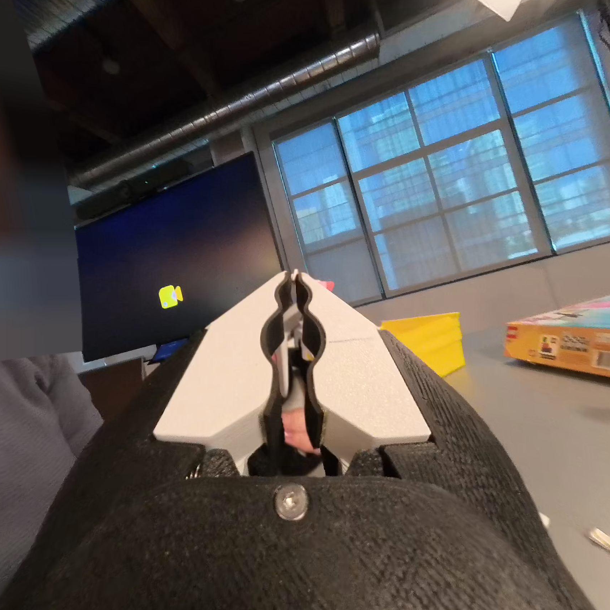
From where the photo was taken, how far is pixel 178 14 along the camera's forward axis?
2.095m

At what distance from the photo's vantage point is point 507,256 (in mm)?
2847

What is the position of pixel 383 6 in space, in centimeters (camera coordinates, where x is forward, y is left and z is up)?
(209.2, -56.2, 216.3)

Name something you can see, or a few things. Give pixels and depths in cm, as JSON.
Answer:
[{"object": "dark screen", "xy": [173, 254], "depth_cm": 182.9}, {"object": "colourful toy box", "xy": [576, 340], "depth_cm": 41.0}, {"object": "yellow bin", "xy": [431, 340], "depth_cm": 52.6}]

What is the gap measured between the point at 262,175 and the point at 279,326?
3550mm

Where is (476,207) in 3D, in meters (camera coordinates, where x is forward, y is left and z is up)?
(2.907, -1.688, 0.956)

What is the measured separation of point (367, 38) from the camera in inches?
85.33

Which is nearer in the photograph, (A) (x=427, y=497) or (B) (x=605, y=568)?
(A) (x=427, y=497)

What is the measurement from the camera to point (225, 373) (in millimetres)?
79

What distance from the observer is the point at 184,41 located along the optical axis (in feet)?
7.080

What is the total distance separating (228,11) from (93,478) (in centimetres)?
316.7

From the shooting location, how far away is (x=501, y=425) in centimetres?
34.2

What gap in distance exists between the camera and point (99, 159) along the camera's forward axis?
8.901ft

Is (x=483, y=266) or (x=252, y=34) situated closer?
(x=252, y=34)

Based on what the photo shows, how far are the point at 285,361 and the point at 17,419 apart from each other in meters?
0.271

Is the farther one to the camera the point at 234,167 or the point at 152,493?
the point at 234,167

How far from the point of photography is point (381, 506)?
5.0 cm

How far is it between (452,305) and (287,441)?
9.862ft
